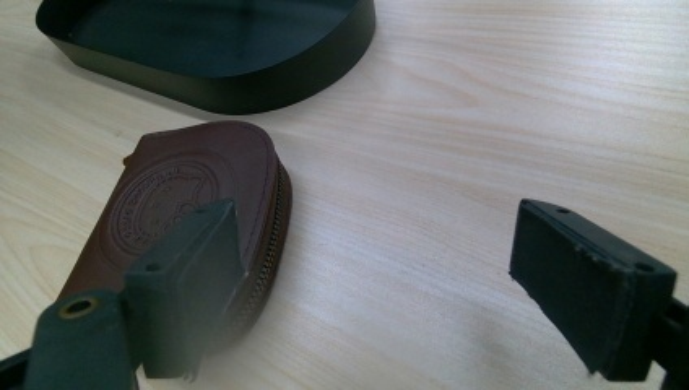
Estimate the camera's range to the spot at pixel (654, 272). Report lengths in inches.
2.4
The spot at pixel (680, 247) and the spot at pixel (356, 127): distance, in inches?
5.7
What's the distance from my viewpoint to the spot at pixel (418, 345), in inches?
5.1
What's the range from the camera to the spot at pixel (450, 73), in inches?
7.9
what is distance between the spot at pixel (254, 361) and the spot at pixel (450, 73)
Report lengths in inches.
6.9
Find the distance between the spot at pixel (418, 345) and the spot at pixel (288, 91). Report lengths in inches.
5.8
